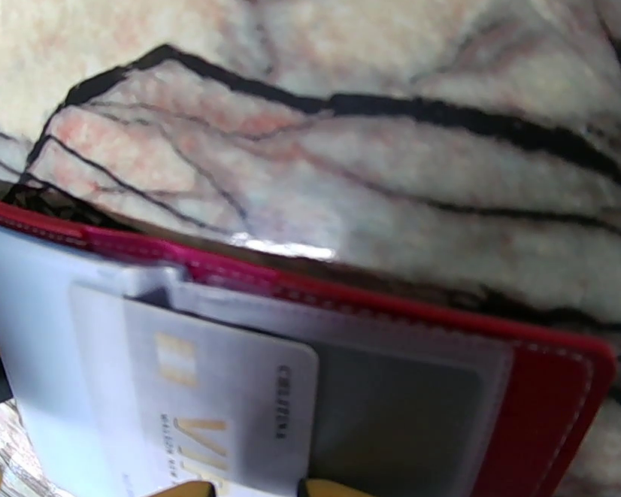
Q1. Please tell me the depth of the pale grey credit card at <225, 392> as seen from the camera. (in meters)
A1. about 0.091 meters

Q2. Depth estimate for the card holder at <549, 408>, please. (in meters)
A2. about 0.069 meters

Q3. Find the depth of the point at <543, 388>. (in meters)
A3. about 0.069 meters

